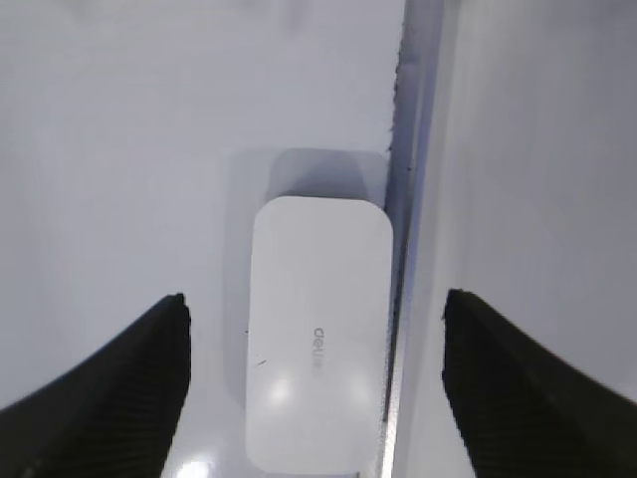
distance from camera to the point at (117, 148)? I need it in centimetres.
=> 23.1cm.
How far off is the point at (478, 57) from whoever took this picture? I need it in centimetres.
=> 23.8cm.
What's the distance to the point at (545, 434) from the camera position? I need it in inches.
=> 2.9in.
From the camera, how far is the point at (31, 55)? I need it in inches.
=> 8.8in.
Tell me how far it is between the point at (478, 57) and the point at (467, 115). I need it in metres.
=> 0.027m.
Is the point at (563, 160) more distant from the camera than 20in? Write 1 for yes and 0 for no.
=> 0
